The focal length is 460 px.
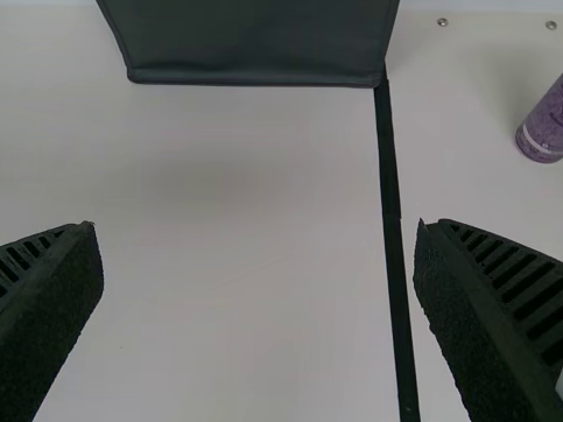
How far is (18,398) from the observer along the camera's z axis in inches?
3.12

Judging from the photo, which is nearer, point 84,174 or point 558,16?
point 84,174

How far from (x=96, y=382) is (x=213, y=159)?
0.804 feet

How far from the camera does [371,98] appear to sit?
531mm

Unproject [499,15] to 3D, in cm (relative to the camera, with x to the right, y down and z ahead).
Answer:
(28.5, -25.5, 58.4)

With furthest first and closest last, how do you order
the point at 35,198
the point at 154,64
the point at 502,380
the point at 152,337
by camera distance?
the point at 154,64 → the point at 35,198 → the point at 152,337 → the point at 502,380

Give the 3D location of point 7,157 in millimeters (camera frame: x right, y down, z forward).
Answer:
(-300, -58, 502)

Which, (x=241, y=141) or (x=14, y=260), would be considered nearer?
(x=14, y=260)

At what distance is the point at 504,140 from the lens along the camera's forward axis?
0.51m

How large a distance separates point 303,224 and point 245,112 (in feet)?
0.50

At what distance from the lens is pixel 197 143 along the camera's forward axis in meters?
0.51

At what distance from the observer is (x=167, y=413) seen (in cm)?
39.7

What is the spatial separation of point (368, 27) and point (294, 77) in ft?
0.34

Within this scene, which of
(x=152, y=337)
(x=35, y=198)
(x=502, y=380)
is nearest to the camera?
(x=502, y=380)

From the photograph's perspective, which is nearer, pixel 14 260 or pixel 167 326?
pixel 14 260

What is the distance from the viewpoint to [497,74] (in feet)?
1.79

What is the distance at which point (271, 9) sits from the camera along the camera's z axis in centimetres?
44.8

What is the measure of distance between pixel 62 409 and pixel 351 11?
1.489 ft

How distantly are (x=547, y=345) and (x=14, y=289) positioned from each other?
3.65 inches

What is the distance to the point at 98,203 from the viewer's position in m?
0.48

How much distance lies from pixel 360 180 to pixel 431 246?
391 mm

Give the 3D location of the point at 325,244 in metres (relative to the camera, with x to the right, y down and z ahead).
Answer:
(0.044, 0.033, 0.459)

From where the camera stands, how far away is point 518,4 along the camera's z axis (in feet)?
1.89
